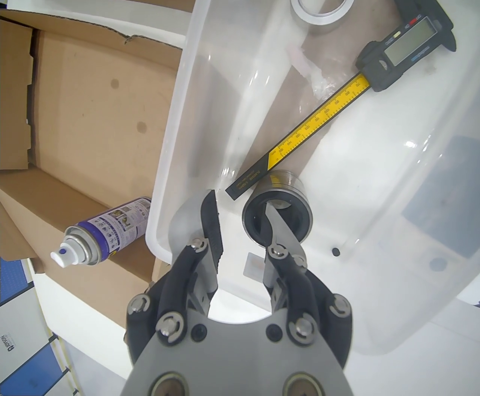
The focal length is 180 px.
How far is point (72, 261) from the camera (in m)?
0.15
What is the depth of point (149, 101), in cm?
19.4
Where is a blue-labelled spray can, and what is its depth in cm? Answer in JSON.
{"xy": [109, 228], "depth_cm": 17.0}
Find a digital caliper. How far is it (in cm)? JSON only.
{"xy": [319, 116], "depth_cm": 15.4}
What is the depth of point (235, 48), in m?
0.12
